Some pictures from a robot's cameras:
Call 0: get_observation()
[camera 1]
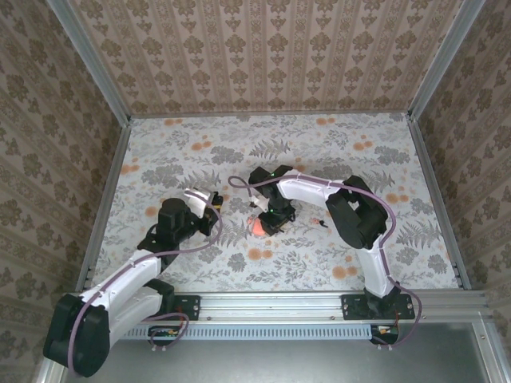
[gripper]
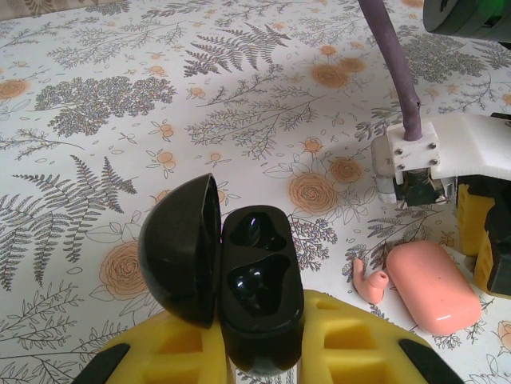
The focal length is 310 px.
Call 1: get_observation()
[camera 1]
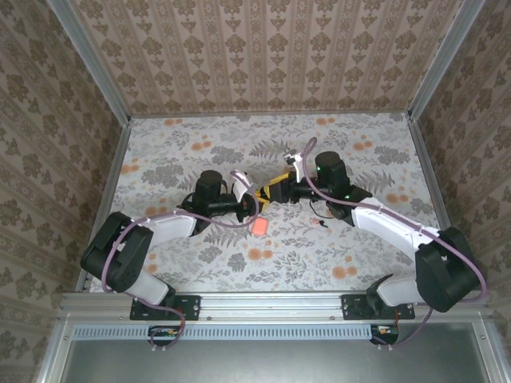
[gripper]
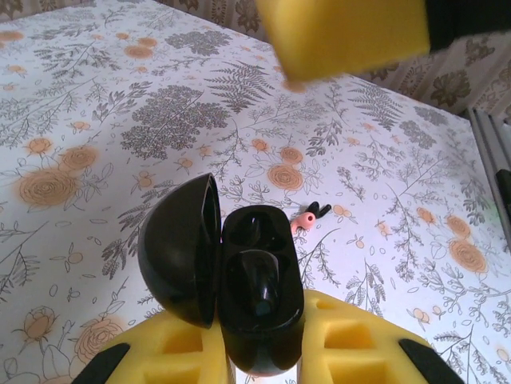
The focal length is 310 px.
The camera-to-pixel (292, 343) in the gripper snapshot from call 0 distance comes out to 7 cm.
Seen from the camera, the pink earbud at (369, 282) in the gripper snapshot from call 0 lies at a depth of 20 cm.
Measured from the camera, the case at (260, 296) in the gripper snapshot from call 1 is 6 cm away.
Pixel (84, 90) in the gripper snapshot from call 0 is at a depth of 31 cm.
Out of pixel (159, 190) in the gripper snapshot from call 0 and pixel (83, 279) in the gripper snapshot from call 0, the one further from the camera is pixel (159, 190) in the gripper snapshot from call 0.
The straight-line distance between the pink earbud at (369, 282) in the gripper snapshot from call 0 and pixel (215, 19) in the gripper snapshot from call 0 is 39 cm.
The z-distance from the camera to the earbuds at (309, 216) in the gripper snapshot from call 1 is 28 cm.
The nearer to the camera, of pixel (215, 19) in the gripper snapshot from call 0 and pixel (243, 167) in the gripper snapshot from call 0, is pixel (243, 167) in the gripper snapshot from call 0.
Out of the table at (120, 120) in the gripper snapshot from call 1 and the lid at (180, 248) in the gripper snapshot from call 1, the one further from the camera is the table.
